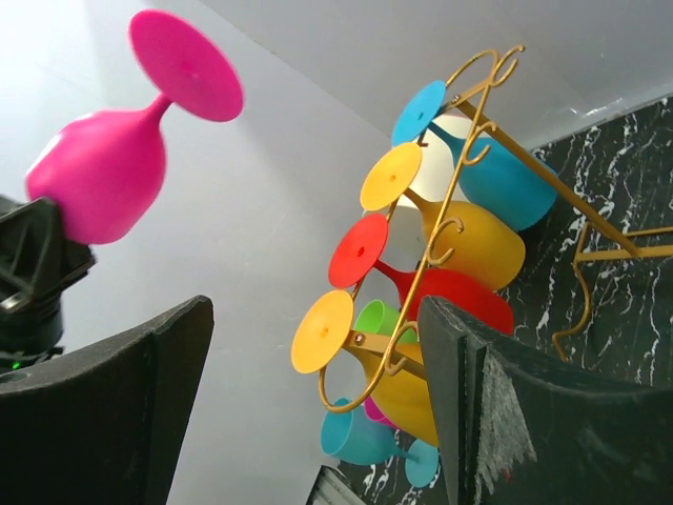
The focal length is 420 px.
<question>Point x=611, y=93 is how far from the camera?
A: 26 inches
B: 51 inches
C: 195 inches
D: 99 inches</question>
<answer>A</answer>
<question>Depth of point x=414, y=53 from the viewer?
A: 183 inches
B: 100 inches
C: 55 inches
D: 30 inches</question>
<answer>D</answer>
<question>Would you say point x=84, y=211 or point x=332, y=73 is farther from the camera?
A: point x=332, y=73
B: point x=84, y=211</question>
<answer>A</answer>
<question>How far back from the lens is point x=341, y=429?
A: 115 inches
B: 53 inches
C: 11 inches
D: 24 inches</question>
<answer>D</answer>
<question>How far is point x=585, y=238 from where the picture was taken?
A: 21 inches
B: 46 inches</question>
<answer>A</answer>
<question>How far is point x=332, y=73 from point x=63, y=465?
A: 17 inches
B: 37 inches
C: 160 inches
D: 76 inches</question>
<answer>B</answer>
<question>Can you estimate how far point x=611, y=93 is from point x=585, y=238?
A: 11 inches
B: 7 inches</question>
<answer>A</answer>
